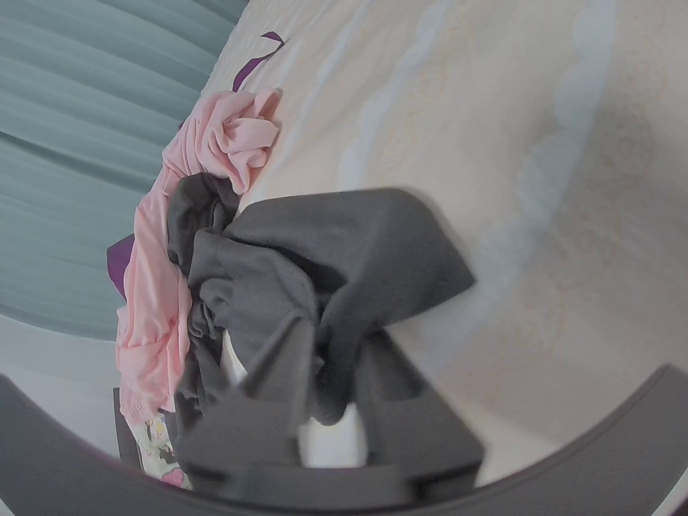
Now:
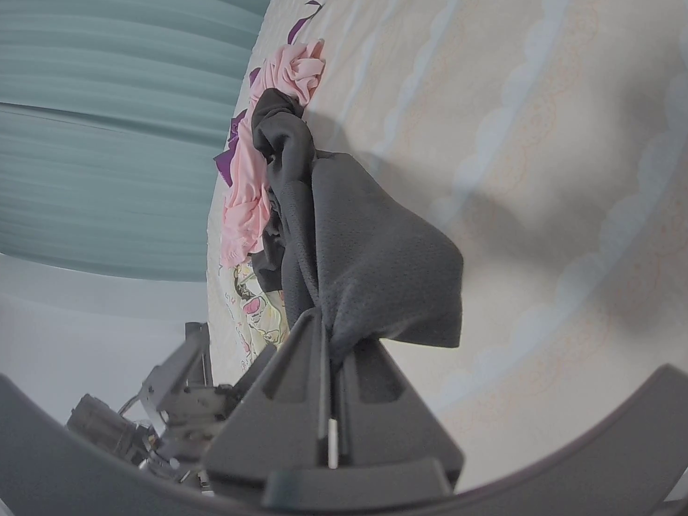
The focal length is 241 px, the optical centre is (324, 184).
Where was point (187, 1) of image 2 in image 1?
[141, 29]
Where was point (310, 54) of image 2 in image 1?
[258, 112]
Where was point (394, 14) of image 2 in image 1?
[434, 55]
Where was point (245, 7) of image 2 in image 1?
[201, 45]
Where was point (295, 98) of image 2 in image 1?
[225, 181]
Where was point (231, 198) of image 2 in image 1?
[125, 333]
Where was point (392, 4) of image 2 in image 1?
[425, 37]
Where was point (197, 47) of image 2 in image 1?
[143, 82]
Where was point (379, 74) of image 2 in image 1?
[406, 184]
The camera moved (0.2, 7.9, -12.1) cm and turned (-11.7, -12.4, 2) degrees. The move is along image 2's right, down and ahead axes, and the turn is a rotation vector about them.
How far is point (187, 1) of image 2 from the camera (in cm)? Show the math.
Match in image 1: (141, 29)
Lens distortion: too large to triangulate
Depth ~ 103.2 cm
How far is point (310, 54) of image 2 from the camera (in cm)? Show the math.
Match in image 1: (258, 112)
Lens distortion: too large to triangulate
Depth ~ 31.5 cm
